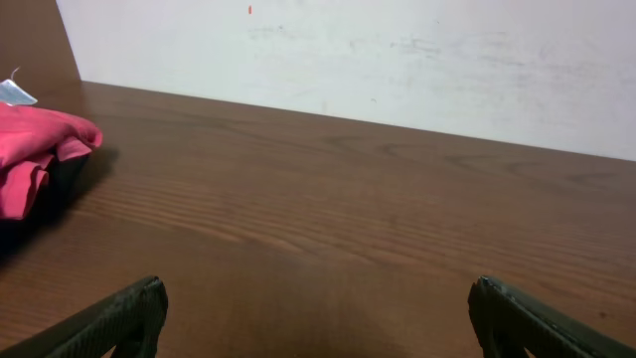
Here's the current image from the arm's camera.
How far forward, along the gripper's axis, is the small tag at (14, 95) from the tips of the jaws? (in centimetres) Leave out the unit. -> 27.9
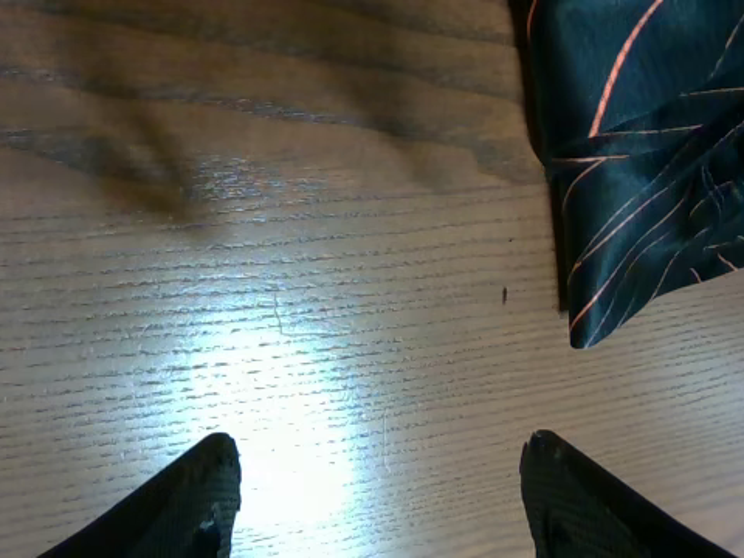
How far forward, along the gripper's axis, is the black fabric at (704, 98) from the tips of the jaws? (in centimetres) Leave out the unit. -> 9.2
